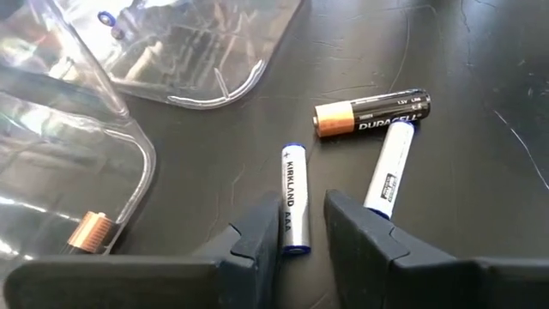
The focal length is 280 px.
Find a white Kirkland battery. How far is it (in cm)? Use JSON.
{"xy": [292, 197], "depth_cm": 9.5}
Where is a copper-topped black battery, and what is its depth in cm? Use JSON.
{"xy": [371, 116], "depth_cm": 10.3}
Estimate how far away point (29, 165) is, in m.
0.116
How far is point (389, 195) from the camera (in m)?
0.090
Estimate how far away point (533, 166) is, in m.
0.090
